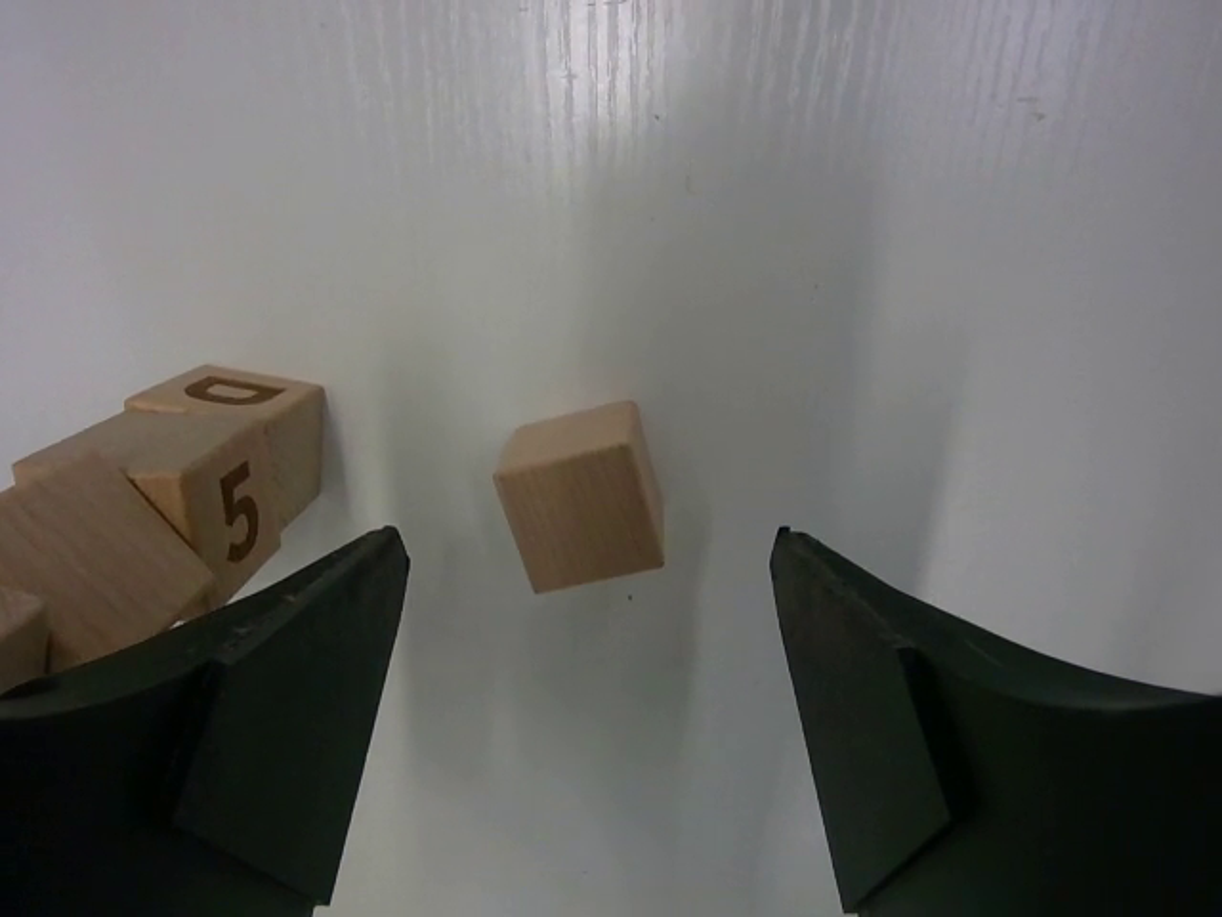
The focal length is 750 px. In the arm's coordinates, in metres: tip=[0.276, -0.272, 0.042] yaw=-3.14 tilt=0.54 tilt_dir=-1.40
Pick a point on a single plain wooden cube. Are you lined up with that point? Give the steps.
Single plain wooden cube: at (579, 493)
Where the gripper would land: (589, 537)
Gap right in the image: about -0.002 m
Gap up in the image: about 0.010 m
Image right, in the arm's axes = (cos(yaw), sin(yaw)) = (cos(-3.14), sin(-3.14)) = (-1.000, -0.002)
Image up, in the arm's axes = (-sin(yaw), cos(yaw)) = (0.002, -1.000)
Move = gap right * image right + gap up * image up = -0.002 * (-1.000, -0.002) + 0.010 * (0.002, -1.000) = (0.002, -0.010) m
New position = tip + move = (0.276, -0.272) + (0.002, -0.010) = (0.278, -0.282) m
Distance to move = sqrt(0.002^2 + (-0.010)^2) = 0.010 m
Lined up (within 0.02 m)? 0.010 < 0.02, so yes
